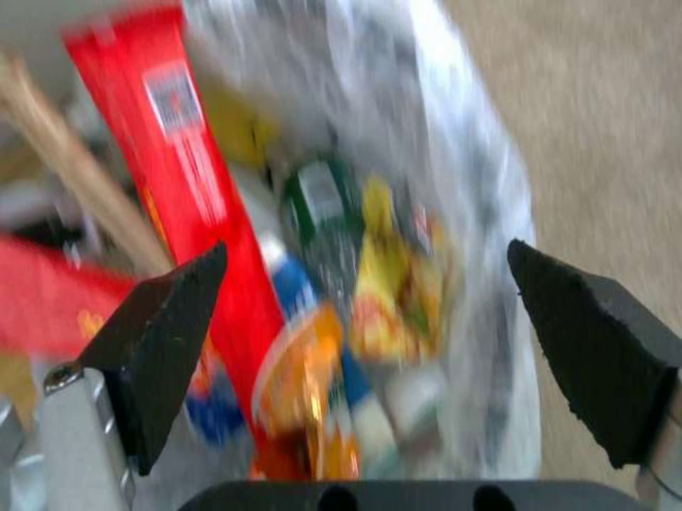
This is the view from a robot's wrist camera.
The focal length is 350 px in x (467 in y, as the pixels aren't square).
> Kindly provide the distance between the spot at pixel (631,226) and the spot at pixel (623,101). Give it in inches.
7.2 in
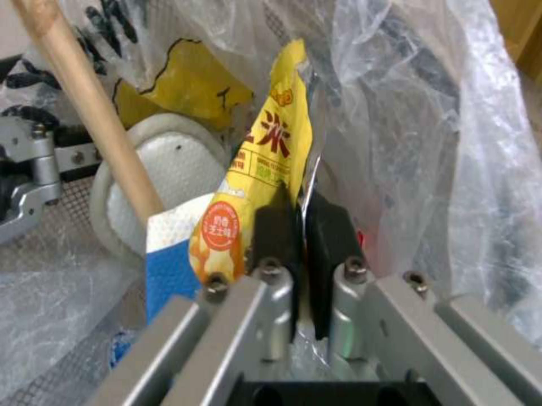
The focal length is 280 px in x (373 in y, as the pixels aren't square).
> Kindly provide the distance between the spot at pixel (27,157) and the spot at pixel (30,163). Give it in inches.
0.1 in
